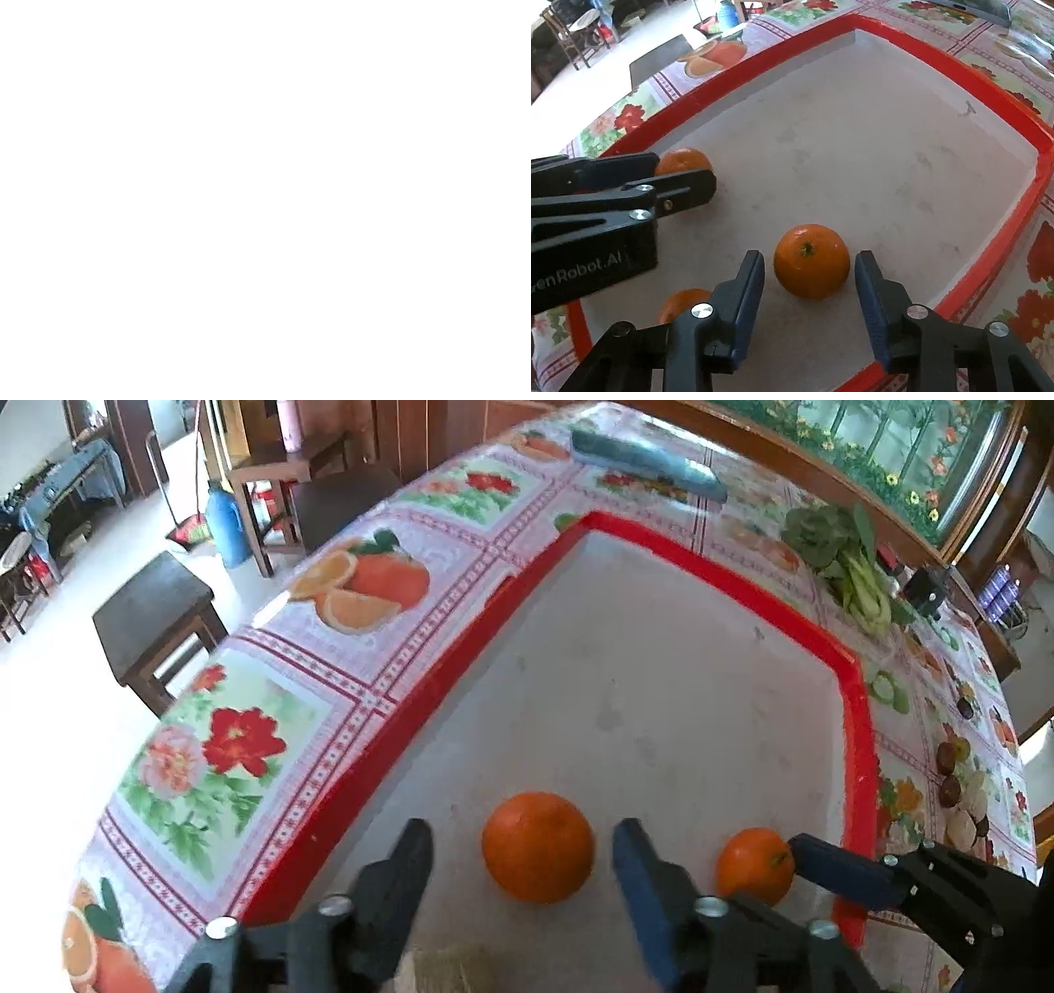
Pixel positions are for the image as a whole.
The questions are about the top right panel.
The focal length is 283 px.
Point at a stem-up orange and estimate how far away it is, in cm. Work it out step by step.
Position in the image: (812, 261)
Opposite edges: (772, 263), (851, 263)
Apparent size = 851 − 772 = 79 px
Physical size ≈ 3.3 cm
Depth = focal length × physical size ÷ apparent size = 283 × 3.3 ÷ 79 = 11.8 cm
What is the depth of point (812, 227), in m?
0.120
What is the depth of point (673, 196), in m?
0.114
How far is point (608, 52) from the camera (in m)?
2.316
